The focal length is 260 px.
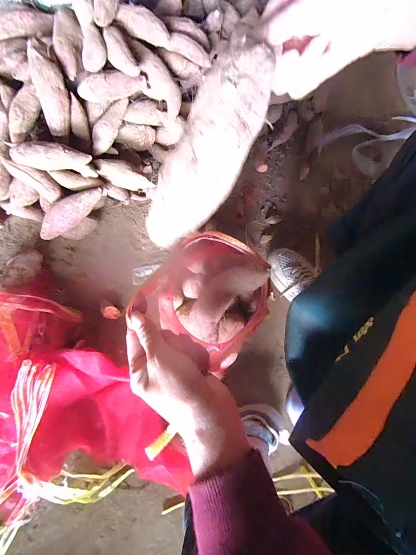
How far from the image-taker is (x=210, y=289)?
0.299 metres

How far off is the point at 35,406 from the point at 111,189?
1.672ft

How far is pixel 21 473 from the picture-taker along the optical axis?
1.468 ft

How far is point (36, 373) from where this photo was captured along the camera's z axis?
45.4cm

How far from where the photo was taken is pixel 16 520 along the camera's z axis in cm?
49.6

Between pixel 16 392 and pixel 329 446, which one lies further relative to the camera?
pixel 16 392

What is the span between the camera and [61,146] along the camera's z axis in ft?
1.861

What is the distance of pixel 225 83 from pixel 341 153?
79.1 centimetres

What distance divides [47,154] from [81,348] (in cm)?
41.8

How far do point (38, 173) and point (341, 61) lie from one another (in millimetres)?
614

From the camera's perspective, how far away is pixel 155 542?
521mm

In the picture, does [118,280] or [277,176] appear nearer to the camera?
[118,280]

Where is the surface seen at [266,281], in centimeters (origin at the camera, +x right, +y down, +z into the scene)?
(6.1, 0.4, 27.8)

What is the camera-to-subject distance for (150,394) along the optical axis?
0.677ft

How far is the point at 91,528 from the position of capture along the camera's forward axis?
52.4 centimetres

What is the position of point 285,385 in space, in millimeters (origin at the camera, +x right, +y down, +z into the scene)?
(177, 246, 598)

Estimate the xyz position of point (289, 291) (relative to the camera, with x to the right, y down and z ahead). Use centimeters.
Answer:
(19.5, 3.3, 63.2)

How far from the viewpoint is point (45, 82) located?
1.791 feet

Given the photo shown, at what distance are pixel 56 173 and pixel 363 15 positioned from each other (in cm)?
61.3

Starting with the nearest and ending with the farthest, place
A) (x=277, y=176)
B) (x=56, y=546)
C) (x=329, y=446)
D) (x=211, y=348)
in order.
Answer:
(x=329, y=446), (x=211, y=348), (x=56, y=546), (x=277, y=176)

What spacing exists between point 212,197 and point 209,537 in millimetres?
237

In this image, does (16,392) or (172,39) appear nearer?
(16,392)

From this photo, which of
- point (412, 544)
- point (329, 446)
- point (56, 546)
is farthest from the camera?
point (56, 546)
